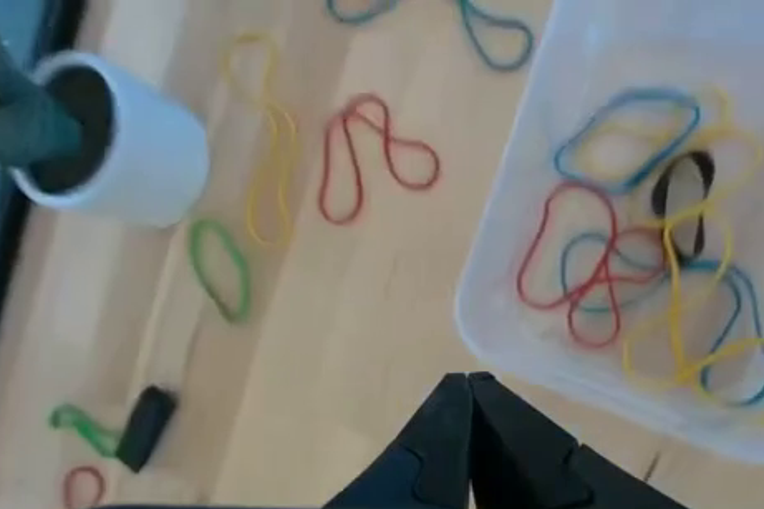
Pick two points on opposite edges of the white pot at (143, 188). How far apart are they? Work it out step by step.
True span ≈ 8.6 cm
Edges: (100, 215), (131, 76)
Span in pixels = √((131 - 100)² + (215 - 76)²) = 142 px
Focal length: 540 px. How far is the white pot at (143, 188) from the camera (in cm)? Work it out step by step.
Distance = focal length · true span / span in pixels = 540 · 8.6 / 142 = 32.7 cm
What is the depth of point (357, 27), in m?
0.335
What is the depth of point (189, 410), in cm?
36.3
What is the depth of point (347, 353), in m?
0.326
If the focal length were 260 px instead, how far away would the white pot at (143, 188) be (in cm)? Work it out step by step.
Distance = focal length · true span / span in pixels = 260 · 8.6 / 142 = 15.7 cm
